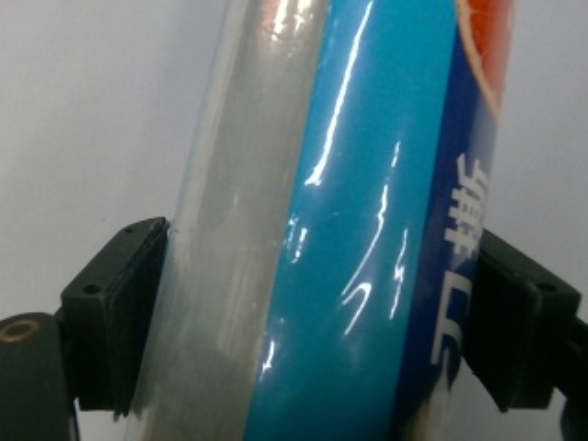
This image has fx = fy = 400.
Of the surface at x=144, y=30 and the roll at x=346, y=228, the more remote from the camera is the surface at x=144, y=30.
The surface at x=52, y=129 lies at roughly 123mm from the camera.
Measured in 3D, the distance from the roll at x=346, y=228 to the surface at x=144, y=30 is 110mm.
